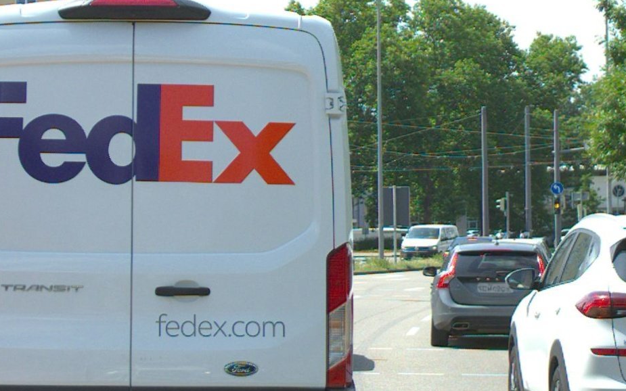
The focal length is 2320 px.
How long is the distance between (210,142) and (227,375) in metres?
0.99

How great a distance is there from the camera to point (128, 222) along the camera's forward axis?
387 inches

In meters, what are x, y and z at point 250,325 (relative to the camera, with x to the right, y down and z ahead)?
(-0.27, 0.54, 9.79)

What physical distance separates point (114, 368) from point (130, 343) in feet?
0.42

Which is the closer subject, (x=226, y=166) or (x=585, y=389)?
(x=226, y=166)

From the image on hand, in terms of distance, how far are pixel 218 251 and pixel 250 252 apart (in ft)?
0.45

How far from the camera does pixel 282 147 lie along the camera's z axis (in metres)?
9.90

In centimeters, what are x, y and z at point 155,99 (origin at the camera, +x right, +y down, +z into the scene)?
(-67, -41, 986)

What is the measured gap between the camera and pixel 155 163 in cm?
983

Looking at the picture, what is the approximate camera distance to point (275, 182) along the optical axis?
32.4ft

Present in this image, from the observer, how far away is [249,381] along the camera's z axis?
32.2 feet

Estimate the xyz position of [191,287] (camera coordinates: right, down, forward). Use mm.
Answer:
(-525, 398, 10054)

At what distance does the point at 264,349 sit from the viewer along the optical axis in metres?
9.77

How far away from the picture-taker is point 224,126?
990 cm

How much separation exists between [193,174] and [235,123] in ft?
0.92

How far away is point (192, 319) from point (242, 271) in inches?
12.4

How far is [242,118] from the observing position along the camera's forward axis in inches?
389

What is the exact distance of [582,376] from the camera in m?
14.4

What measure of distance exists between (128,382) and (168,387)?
172 millimetres
